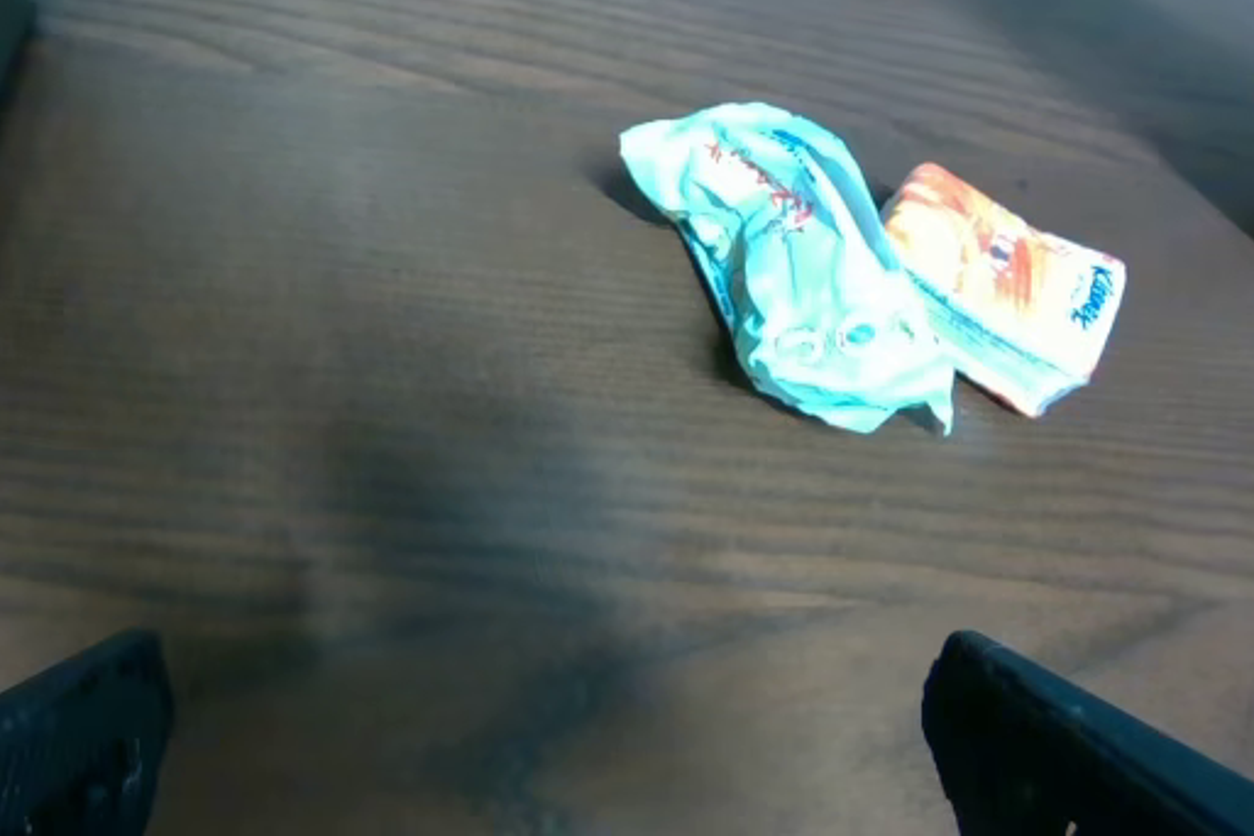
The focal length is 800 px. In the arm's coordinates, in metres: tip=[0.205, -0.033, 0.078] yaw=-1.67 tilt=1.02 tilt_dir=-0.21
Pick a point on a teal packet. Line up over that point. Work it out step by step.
Teal packet: pixel (746, 174)
Where the gripper would land: (456, 765)
Error right in the picture ≈ 0.068 m
Error up in the picture ≈ 0.151 m
Picture right, in the arm's axes = (cos(yaw), sin(yaw)) = (cos(-1.67), sin(-1.67)) = (-0.099, -0.995)
Picture up, in the arm's axes = (-sin(yaw), cos(yaw)) = (0.995, -0.099)
Move = error right × picture right + error up × picture up = 0.068 × (-0.099, -0.995) + 0.151 × (0.995, -0.099) = (0.144, -0.083) m
Target = tip + move = (0.205, -0.033) + (0.144, -0.083) = (0.349, -0.116) m
Length of the move = √(0.144² + (-0.083)²) = 0.166 m
Already lined up (within 0.02 m)? 0.166 ≥ 0.02, so no
